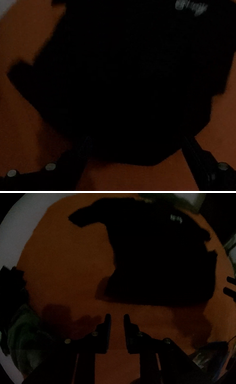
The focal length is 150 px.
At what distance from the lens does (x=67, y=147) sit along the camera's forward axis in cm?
22.5

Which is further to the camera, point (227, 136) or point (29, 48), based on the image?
point (29, 48)

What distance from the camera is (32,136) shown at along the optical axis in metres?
0.244

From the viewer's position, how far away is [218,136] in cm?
18.4

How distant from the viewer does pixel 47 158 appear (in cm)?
22.3

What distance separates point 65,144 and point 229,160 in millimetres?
268

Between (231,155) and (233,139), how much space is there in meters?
0.027

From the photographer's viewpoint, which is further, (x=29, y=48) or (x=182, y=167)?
(x=29, y=48)

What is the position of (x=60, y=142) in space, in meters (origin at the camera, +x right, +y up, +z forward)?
(-0.100, -0.080, 0.229)

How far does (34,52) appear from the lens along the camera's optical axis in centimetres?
32.3

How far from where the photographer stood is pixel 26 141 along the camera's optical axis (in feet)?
0.797

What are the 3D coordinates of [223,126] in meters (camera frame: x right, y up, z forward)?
(0.166, -0.051, 0.186)

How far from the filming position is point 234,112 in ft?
0.622

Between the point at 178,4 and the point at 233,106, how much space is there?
10.82 inches

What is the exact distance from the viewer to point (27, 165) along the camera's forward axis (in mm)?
224

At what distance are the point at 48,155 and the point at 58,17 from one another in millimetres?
352

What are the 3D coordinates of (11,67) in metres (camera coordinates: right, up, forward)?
(-0.300, 0.075, 0.327)

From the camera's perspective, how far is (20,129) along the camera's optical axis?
0.256 m

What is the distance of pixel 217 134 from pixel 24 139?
35.1 cm

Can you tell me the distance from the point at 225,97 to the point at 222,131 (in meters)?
0.060
